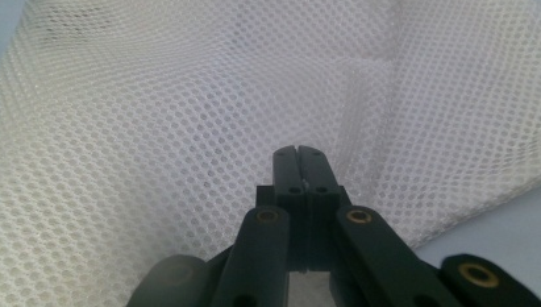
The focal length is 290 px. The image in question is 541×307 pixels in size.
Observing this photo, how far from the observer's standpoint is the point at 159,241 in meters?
0.10

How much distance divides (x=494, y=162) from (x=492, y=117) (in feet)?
0.08

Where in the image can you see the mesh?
[158,125]

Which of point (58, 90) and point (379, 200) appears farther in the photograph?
point (58, 90)

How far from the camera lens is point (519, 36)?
0.14 metres

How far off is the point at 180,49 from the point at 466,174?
0.15 m

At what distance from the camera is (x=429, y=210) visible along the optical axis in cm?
9.2

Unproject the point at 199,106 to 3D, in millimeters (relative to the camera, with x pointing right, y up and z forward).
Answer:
(-32, 22, 131)

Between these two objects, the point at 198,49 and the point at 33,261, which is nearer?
the point at 33,261

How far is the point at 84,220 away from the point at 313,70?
120mm

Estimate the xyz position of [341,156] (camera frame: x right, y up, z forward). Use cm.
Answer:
(2.7, -0.1, 10.9)

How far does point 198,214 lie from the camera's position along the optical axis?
0.331 ft

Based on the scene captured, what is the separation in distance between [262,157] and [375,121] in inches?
1.87

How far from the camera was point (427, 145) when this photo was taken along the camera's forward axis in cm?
10.5

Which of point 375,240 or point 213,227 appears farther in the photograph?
point 213,227

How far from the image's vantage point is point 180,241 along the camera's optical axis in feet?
0.32

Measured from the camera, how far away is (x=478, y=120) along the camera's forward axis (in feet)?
0.36

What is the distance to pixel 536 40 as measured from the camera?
143 mm
